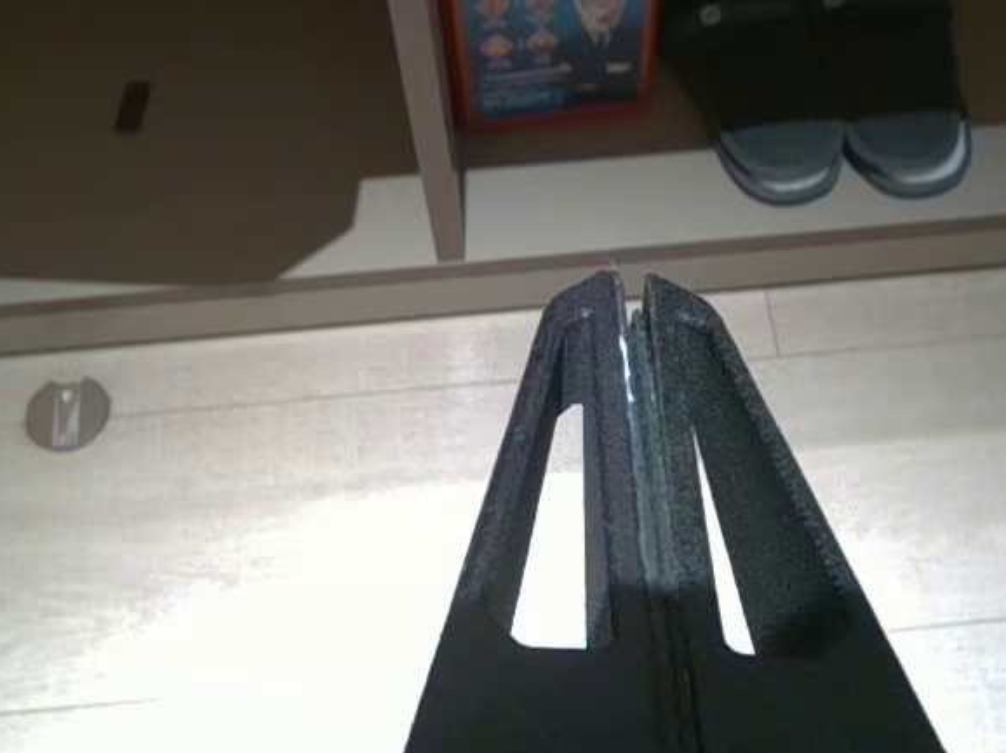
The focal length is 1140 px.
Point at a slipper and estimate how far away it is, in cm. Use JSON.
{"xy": [738, 28], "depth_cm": 78.2}
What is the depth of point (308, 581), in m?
0.737
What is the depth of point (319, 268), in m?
0.755
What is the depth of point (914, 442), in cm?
77.1
